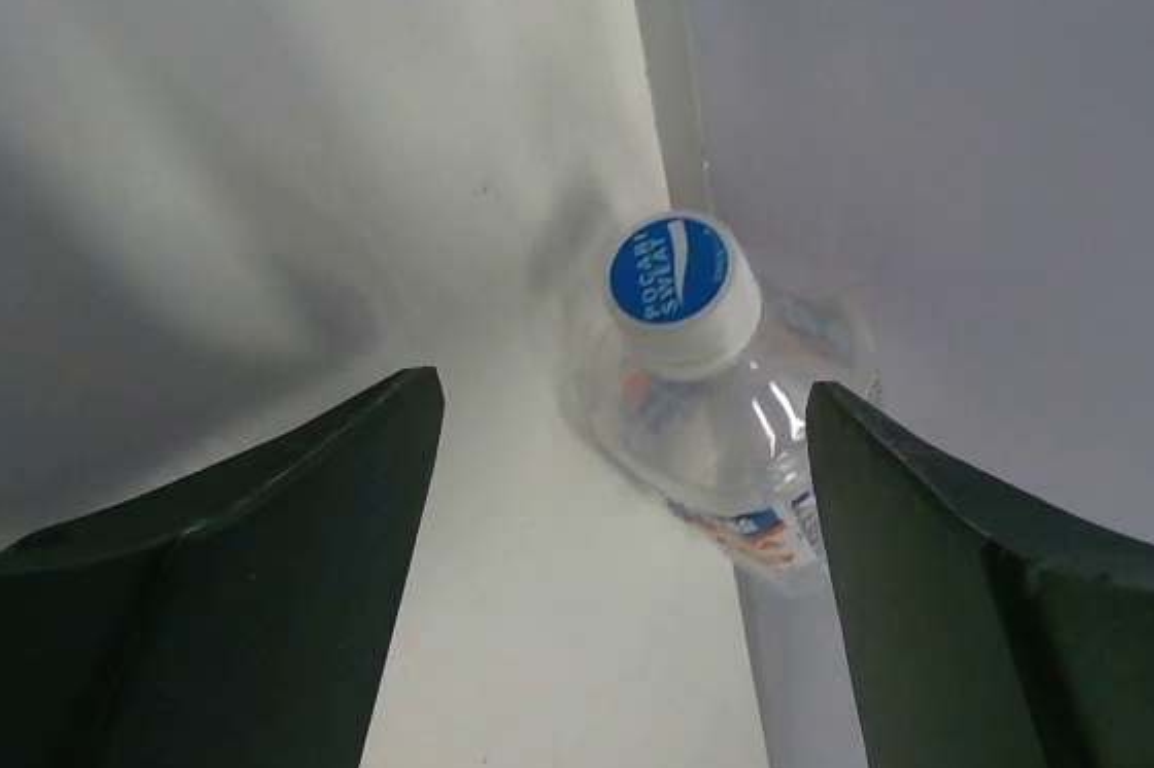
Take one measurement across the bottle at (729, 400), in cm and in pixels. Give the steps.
Real size ≈ 6.4 cm
Endpoints: (666, 502), (799, 291)
Size in pixels = √((799 - 666)² + (502 - 291)²) = 249 px
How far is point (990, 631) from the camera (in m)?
0.07
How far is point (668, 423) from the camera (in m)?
0.19
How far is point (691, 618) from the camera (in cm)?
36.0
